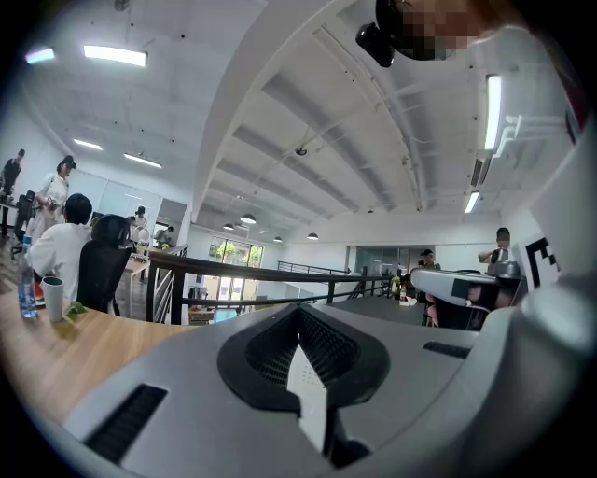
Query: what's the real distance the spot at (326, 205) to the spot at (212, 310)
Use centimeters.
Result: I'd say 796.1 centimeters.
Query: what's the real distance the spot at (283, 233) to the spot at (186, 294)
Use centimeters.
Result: I'd say 567.6 centimeters.
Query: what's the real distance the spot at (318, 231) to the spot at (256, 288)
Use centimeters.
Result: I'd say 481.6 centimeters.
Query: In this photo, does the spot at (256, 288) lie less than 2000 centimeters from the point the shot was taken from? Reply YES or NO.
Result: YES
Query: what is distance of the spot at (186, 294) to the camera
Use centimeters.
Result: Close to 235.0 centimeters.
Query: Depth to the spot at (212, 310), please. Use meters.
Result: Looks like 6.410 meters.
